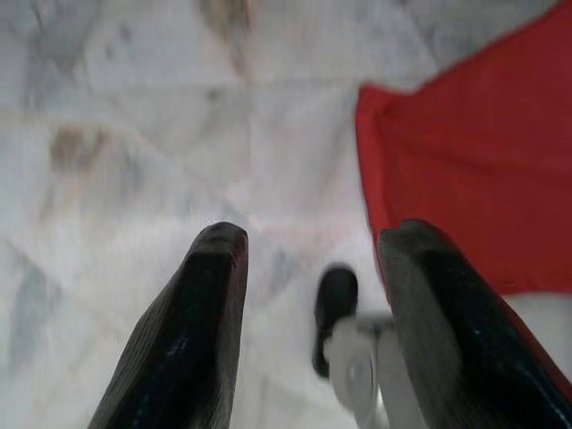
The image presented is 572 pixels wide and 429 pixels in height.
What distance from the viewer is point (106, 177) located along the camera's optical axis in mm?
672

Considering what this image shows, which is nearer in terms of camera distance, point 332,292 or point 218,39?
point 332,292

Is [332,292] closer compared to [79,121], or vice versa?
[332,292]

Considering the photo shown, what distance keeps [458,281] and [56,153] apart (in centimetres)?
77.9

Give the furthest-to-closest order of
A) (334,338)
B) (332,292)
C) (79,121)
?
(79,121)
(332,292)
(334,338)

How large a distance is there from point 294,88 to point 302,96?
0.86 inches

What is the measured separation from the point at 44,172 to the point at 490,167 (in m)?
0.743

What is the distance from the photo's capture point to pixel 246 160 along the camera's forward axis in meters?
0.666

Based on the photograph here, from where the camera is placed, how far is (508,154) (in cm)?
43.4

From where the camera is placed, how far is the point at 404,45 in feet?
2.252

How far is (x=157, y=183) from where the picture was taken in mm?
667

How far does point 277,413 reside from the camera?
0.628 meters

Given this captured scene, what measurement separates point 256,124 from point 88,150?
31.8 centimetres

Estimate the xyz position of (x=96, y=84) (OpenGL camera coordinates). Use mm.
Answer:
(-363, 247, -690)

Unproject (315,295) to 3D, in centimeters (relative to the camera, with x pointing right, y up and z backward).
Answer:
(5.0, -14.4, -64.2)

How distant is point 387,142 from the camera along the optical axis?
1.993 feet

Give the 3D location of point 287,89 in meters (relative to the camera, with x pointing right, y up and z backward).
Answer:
(0.001, 0.232, -0.679)

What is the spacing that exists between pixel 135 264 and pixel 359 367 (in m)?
0.483

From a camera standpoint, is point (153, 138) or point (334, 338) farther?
point (153, 138)

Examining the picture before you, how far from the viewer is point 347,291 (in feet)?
1.973

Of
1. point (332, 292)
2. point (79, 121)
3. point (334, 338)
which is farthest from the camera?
point (79, 121)

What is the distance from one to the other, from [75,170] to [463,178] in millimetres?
660

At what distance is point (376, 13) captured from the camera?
0.692 metres
